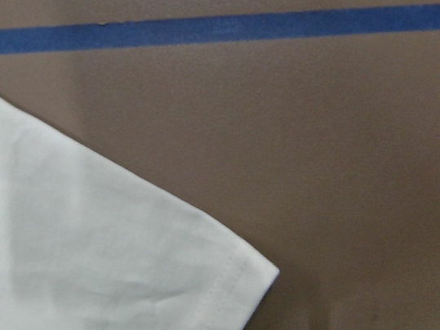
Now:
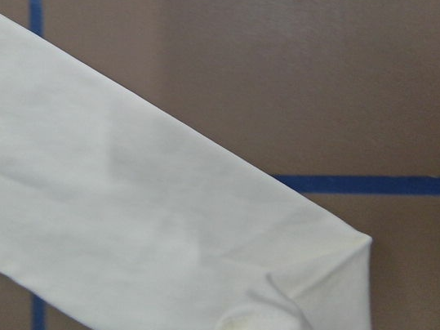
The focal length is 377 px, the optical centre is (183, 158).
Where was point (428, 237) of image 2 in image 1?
[111, 105]
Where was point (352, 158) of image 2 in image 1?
[12, 7]
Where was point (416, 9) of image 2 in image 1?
out of view
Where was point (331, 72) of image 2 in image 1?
out of view
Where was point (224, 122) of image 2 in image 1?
out of view
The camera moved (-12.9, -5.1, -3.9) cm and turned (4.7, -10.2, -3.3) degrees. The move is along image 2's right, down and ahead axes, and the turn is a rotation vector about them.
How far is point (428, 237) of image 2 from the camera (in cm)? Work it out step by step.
Match in image 1: (111, 105)
Lens distortion: small
Corrected for the turn = (111, 105) rotated by (-4.7, 10.2, 3.3) degrees = (181, 135)
Shift in x = 181 - 428 = -247 px
Pixels from centre = 181 - 183 = -2 px
Depth = (focal length * move right - pixels from centre * move ahead) / shift = (377 * (-12.9) - (-2) * (-3.9)) / (-247) = (-4863.3 - 7.8) / (-247) = -4871.1 / (-247) = 19.7 cm
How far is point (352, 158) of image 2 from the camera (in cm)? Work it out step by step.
Match in image 1: (12, 7)
Lens distortion: small
Corrected for the turn = (12, 7) rotated by (-4.7, 10.2, 3.3) degrees = (98, 43)
Shift in x = 98 - 352 = -254 px
Pixels from centre = 98 - 183 = -85 px
Depth = (focal length * move right - pixels from centre * move ahead) / shift = (377 * (-12.9) - (-85) * (-3.9)) / (-254) = (-4863.3 - 331.5) / (-254) = -5194.8 / (-254) = 20.5 cm
